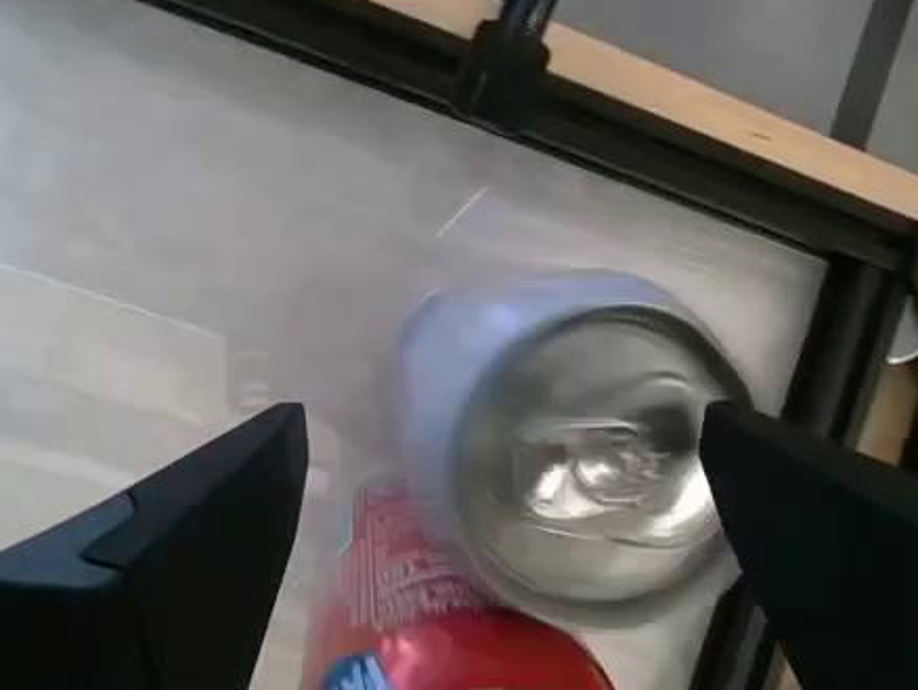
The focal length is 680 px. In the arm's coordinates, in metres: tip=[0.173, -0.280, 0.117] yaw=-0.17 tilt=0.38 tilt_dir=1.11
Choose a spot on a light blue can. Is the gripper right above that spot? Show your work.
Light blue can: pixel (573, 428)
Where the gripper would land: (501, 423)
Error right in the picture ~ 0.011 m
Error up in the picture ~ -0.001 m
Picture right, in the arm's axes = (cos(yaw), sin(yaw)) = (cos(-0.17), sin(-0.17)) = (0.986, -0.169)
Picture up, in the arm's axes = (-sin(yaw), cos(yaw)) = (0.169, 0.986)
Move = error right * picture right + error up * picture up = 0.011 * (0.986, -0.169) + (-0.001) * (0.169, 0.986) = (0.011, -0.003) m
Target = tip + move = (0.173, -0.280) + (0.011, -0.003) = (0.184, -0.283) m
Length of the move = sqrt(0.011**2 + (-0.003)**2) = 0.011 m
Lined up (within 0.02 m)? 0.011 < 0.02, so yes
